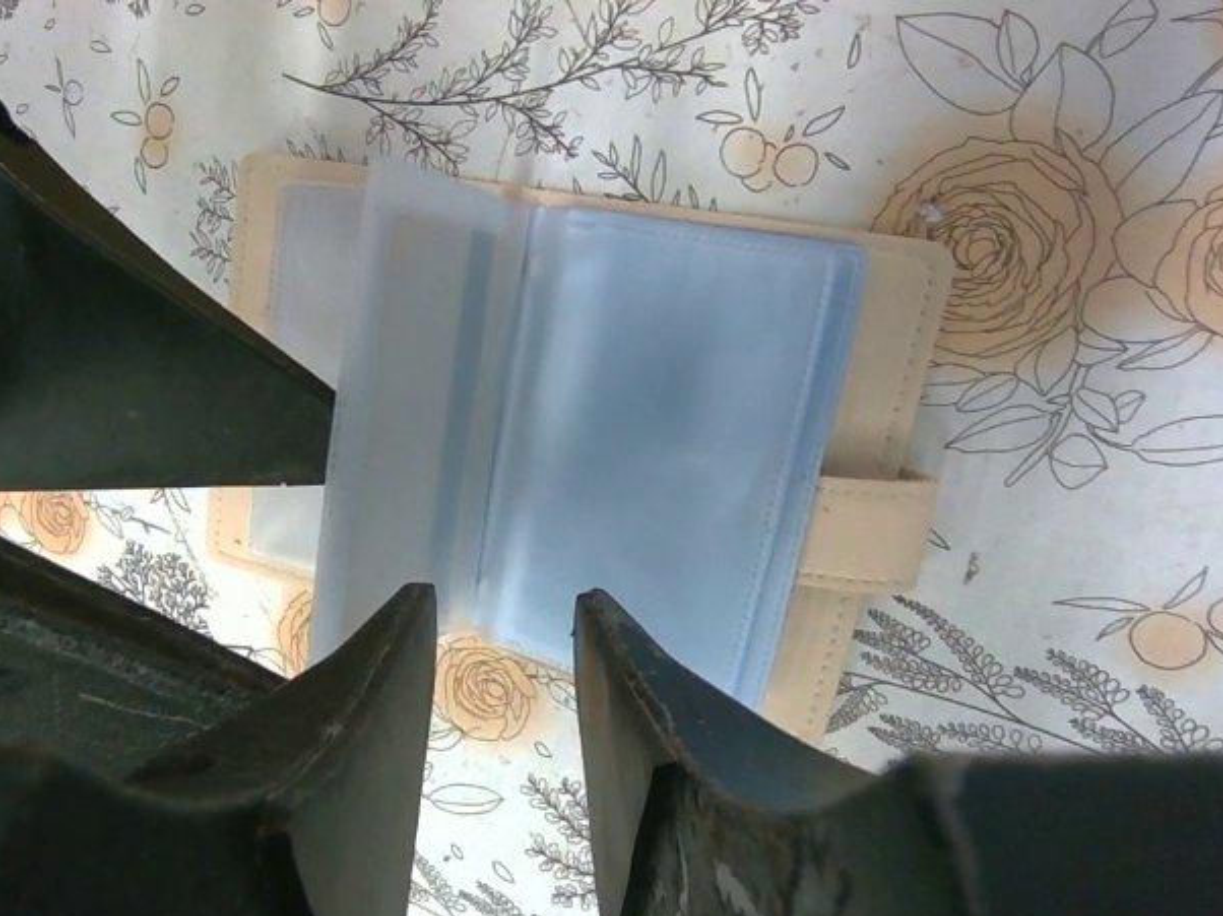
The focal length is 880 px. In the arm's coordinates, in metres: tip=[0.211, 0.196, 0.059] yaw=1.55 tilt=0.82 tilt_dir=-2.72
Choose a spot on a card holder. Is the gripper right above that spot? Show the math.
Card holder: pixel (303, 198)
Spot straight below the gripper: (596, 550)
Gap right in the image ≈ -0.076 m
Gap up in the image ≈ 0.080 m
Image right, in the arm's axes = (cos(yaw), sin(yaw)) = (cos(1.55), sin(1.55)) = (0.021, 1.000)
Image up, in the arm's axes = (-sin(yaw), cos(yaw)) = (-1.000, 0.021)
Move = gap right × image right + gap up × image up = -0.076 × (0.021, 1.000) + 0.080 × (-1.000, 0.021) = (-0.082, -0.074) m
Goal = tip + move = (0.211, 0.196) + (-0.082, -0.074) = (0.129, 0.122) m
Length of the move = √((-0.082)² + (-0.074)²) = 0.110 m
Lined up (within 0.02 m)? 0.110 ≥ 0.02, so no
